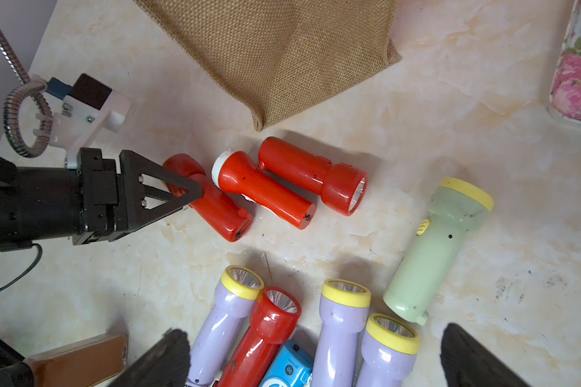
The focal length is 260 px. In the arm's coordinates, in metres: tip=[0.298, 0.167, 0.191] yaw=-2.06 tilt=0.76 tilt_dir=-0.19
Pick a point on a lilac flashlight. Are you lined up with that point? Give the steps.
Lilac flashlight: at (346, 297)
Where the gripper would land, going straight down: (360, 299)
Error right in the picture ≈ -0.012 m
Error up in the picture ≈ 0.001 m
Picture right, in the arm's axes = (cos(yaw), sin(yaw)) = (cos(-2.06), sin(-2.06)) = (-0.470, -0.883)
Picture up, in the arm's axes = (-sin(yaw), cos(yaw)) = (0.883, -0.470)
Move = error right · picture right + error up · picture up = -0.012 · (-0.470, -0.883) + 0.001 · (0.883, -0.470) = (0.007, 0.010) m
Goal = tip + move = (0.298, 0.167) + (0.007, 0.010) = (0.305, 0.177) m
Distance to move = √(0.007² + 0.010²) = 0.012 m
Lined up (within 0.02 m)? 0.012 < 0.02, so yes
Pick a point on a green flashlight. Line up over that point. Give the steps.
Green flashlight: at (461, 205)
Where the gripper would land, going straight down: (360, 299)
Error right in the picture ≈ 0.088 m
Error up in the picture ≈ 0.074 m
Picture right, in the arm's axes = (cos(yaw), sin(yaw)) = (cos(-2.06), sin(-2.06)) = (-0.470, -0.883)
Picture up, in the arm's axes = (-sin(yaw), cos(yaw)) = (0.883, -0.470)
Move = error right · picture right + error up · picture up = 0.088 · (-0.470, -0.883) + 0.074 · (0.883, -0.470) = (0.024, -0.112) m
Goal = tip + move = (0.298, 0.167) + (0.024, -0.112) = (0.322, 0.055) m
Distance to move = √(0.024² + (-0.112)²) = 0.115 m
Lined up before moving (within 0.02 m)? 0.115 ≥ 0.02, so no
